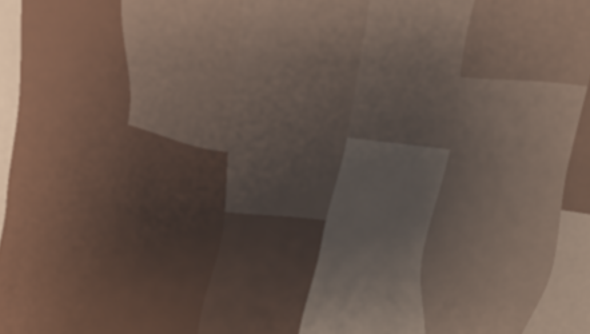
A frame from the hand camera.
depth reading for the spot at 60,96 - 9 cm
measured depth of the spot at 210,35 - 9 cm
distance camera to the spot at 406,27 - 10 cm
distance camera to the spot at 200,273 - 10 cm
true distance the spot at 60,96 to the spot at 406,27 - 5 cm
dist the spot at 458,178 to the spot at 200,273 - 4 cm
